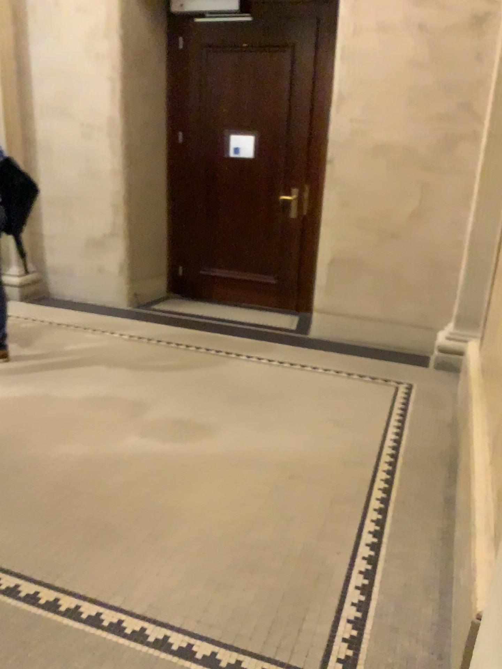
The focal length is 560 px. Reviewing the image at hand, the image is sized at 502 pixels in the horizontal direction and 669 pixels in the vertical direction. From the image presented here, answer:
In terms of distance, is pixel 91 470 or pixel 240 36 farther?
pixel 240 36

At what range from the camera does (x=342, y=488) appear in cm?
253

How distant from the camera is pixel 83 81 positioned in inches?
176

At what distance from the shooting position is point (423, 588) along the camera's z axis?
1974mm

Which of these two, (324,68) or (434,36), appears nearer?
(434,36)

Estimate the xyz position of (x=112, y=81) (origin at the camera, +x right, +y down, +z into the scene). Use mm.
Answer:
(-1096, -1974, 4422)

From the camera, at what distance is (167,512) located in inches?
91.1

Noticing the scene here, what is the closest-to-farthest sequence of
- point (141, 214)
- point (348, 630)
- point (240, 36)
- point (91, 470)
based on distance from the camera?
1. point (348, 630)
2. point (91, 470)
3. point (240, 36)
4. point (141, 214)

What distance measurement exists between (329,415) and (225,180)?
263 centimetres

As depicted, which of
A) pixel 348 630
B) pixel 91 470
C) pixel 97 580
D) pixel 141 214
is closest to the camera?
pixel 348 630

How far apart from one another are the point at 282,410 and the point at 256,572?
4.34 feet

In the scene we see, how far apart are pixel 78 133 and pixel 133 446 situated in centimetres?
297

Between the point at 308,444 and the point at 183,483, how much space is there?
0.72 m

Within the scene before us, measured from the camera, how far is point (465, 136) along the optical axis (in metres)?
3.70

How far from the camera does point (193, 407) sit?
3234 mm

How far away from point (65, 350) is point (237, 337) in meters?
1.27

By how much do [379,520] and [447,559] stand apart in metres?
0.30

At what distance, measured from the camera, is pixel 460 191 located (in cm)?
381

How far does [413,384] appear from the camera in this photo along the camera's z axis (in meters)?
3.70

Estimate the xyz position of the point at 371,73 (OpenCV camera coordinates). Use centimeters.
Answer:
(80, -174, 379)

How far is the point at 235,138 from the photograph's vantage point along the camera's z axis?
190 inches

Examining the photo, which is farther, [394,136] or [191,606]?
[394,136]

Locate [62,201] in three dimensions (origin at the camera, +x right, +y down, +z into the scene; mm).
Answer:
(-1620, -1124, 4824)
